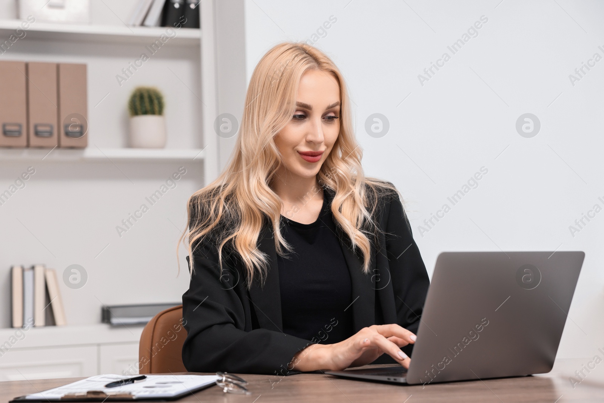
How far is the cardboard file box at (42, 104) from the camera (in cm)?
242.6
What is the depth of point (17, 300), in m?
2.46
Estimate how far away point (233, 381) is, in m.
0.90
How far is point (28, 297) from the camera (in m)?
2.47
